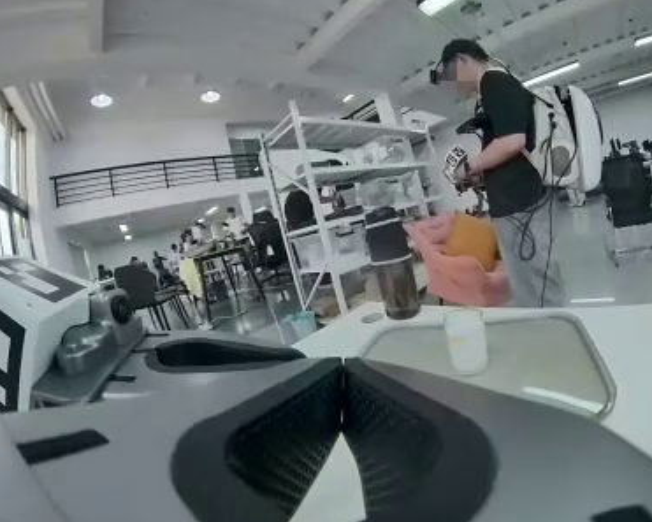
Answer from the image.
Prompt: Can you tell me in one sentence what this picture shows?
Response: A gripper's closed jaws face a white table with a tray, a whitish cup and a dark bottle, while a person in a black cap and T-shirt stands behind it in a large open workspace with shelves.

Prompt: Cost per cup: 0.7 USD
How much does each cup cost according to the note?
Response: Each cup costs 0.7 USD.

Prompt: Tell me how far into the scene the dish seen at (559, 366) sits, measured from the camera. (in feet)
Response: ~0.9 feet

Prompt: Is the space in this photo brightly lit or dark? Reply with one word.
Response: Bright

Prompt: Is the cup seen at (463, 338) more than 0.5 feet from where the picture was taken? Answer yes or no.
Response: Yes

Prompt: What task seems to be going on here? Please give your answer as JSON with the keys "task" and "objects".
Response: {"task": "tabletop handling with a gripper, possibly of the cup on the tray", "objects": ["cup", "tray"]}

